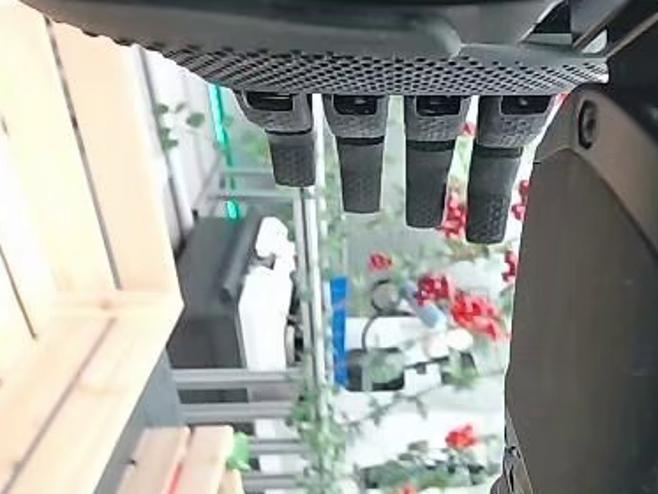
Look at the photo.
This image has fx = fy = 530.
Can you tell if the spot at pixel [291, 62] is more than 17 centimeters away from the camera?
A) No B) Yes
A) No
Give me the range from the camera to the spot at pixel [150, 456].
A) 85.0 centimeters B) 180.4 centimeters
A) 85.0 centimeters
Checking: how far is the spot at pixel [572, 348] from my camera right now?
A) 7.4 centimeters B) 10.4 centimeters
A) 7.4 centimeters
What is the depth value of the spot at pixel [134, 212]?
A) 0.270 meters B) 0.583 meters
B) 0.583 meters
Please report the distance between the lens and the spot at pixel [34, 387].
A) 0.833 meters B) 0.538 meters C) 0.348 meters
B) 0.538 meters
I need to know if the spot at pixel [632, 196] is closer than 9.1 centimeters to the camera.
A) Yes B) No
A) Yes
